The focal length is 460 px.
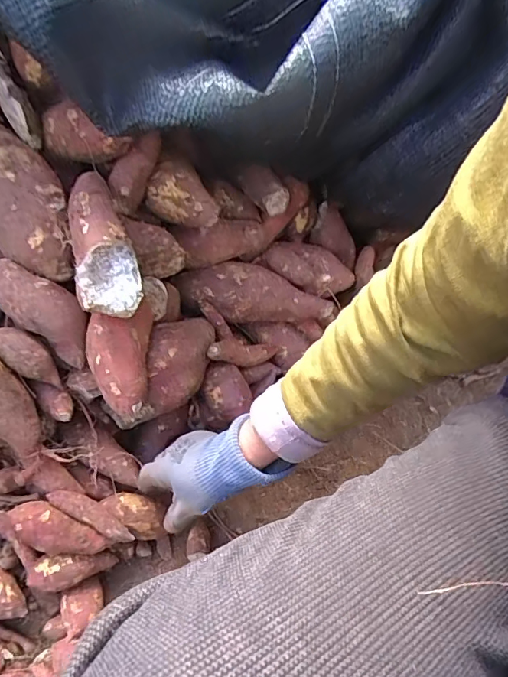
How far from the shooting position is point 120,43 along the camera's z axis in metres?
0.432

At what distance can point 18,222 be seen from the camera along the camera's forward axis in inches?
18.45

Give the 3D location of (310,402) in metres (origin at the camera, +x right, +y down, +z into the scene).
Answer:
(0.047, 0.061, 0.385)

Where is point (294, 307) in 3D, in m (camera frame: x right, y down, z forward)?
(0.052, -0.025, 0.618)

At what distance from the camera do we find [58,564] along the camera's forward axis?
446 millimetres

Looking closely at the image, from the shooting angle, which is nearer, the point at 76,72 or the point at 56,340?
the point at 76,72

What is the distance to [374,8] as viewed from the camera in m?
0.431

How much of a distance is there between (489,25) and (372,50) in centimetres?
11.9

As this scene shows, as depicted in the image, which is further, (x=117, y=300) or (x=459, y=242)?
(x=117, y=300)

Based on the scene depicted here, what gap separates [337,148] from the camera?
51.7 centimetres

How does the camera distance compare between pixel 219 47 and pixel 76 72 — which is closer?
pixel 76 72

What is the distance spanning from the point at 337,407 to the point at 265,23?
33.2 centimetres

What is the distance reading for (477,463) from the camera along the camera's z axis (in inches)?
8.71

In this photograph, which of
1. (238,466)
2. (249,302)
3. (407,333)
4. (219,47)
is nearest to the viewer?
(407,333)

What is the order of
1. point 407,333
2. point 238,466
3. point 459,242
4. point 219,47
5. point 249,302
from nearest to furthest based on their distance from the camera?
point 459,242, point 407,333, point 238,466, point 219,47, point 249,302

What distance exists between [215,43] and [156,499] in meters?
0.445

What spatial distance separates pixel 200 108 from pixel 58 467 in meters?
0.364

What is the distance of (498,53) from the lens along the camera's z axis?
475 mm

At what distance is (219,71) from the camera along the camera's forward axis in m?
0.436

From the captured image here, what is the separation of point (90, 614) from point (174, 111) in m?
0.475

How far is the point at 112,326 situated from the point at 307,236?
0.340m

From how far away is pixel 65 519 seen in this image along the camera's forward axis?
0.453 metres

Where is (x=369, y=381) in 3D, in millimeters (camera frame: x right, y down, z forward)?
(91, 41, 362)
